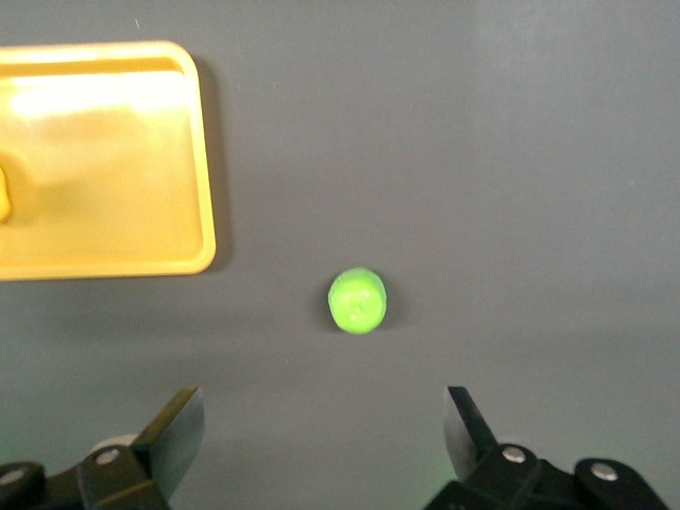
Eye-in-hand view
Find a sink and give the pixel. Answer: I can't answer that: there isn't a sink in the photo.
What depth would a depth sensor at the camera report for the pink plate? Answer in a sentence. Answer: I don't see a pink plate.
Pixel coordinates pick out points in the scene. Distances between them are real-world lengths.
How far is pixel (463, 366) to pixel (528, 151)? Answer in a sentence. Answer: The segment joining pixel (463, 366) and pixel (528, 151) has a length of 11.5 inches.
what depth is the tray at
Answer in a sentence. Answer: The camera is separated from the tray by 20.0 inches.
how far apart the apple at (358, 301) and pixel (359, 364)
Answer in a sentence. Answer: In the real scene, the apple at (358, 301) and pixel (359, 364) are separated by 5.2 inches, point to point.
